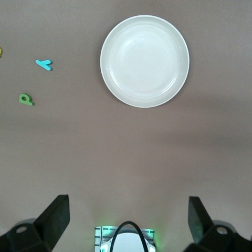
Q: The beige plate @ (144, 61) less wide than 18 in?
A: yep
